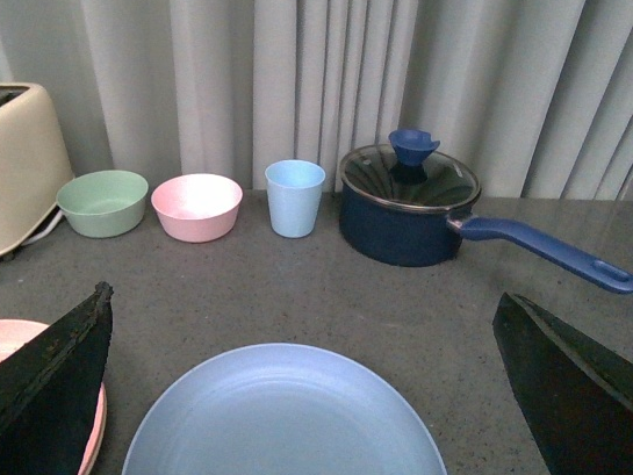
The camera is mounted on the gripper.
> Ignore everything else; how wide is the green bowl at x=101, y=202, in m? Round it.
approximately 0.11m
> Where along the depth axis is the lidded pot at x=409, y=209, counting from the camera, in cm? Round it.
approximately 50cm
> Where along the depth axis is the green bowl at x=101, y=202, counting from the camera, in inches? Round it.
approximately 26in
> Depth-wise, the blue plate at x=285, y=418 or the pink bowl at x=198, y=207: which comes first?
the blue plate
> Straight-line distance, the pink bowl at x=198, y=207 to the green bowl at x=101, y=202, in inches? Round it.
approximately 5in
